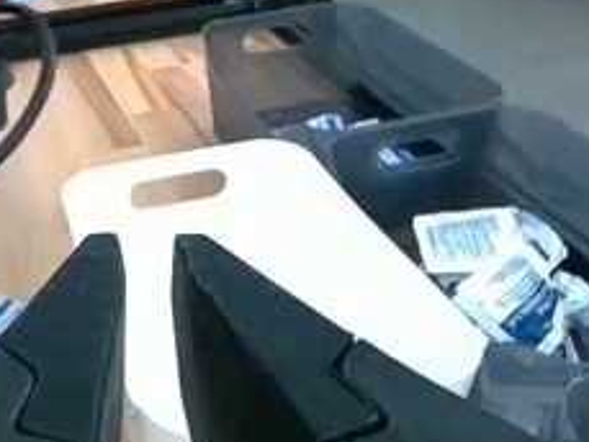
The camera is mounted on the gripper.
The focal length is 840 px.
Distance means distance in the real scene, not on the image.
### Give me the direct distance from pixel <122, 70> to pixel <415, 332>.
roughly 47.0 cm

### Quick one: depth of pixel <119, 263>?
roughly 9.5 cm

### Next, the distance between pixel <572, 165> and pixel <119, 263>.
roughly 44.2 cm

### Tell me the distance from the viewpoint to pixel <135, 237>.
roughly 43.5 cm

### Depth check: which is nearer the camera, pixel <572, 165> or pixel <474, 19>?
pixel <572, 165>

### Estimate the distance from the camera to pixel <448, 253>.
roughly 45.5 cm

### What's the z-distance of pixel <122, 70> from the camera?
roughly 74.5 cm

### Camera-to-pixel <415, 332> range?
roughly 36.0 cm

